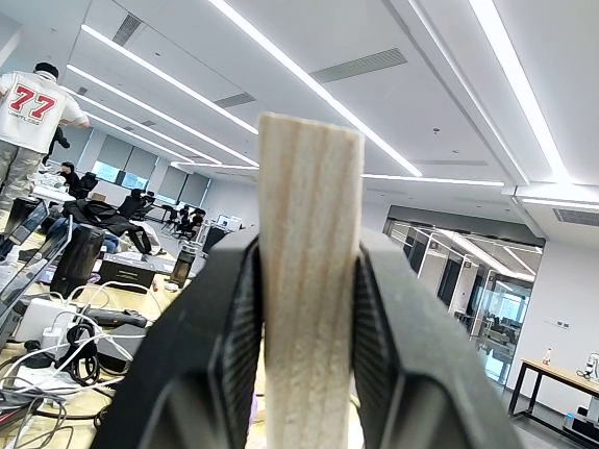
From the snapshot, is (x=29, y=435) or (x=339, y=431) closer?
(x=339, y=431)

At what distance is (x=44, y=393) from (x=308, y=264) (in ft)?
1.998

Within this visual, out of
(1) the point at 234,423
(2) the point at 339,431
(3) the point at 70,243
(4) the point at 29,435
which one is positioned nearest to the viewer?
(1) the point at 234,423

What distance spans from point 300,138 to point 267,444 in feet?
0.277

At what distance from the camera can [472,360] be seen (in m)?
0.053

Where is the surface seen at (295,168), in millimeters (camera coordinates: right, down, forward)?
(-1, -13, 73)

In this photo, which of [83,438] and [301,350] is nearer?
[301,350]

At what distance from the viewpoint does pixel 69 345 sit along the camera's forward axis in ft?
1.936

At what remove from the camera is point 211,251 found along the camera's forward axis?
7.8 centimetres

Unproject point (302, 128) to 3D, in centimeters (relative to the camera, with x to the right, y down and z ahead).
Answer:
(0.1, -2.2, 7.2)

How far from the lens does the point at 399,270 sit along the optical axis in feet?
0.227

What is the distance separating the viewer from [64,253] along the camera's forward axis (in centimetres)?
95.4

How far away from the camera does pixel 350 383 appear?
0.282ft

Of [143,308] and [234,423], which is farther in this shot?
[143,308]

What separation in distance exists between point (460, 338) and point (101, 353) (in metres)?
0.774

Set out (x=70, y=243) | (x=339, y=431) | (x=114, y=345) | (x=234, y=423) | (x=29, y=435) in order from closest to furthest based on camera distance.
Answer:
(x=234, y=423) < (x=339, y=431) < (x=29, y=435) < (x=114, y=345) < (x=70, y=243)

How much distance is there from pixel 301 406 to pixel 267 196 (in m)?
0.057

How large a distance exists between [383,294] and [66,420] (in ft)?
2.063

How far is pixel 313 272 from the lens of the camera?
0.251 feet

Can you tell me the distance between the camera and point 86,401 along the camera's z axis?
1.742 feet

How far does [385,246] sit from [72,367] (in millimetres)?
697

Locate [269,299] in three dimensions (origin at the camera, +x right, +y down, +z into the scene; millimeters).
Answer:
(-8, 19, 78)

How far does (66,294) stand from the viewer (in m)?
0.939
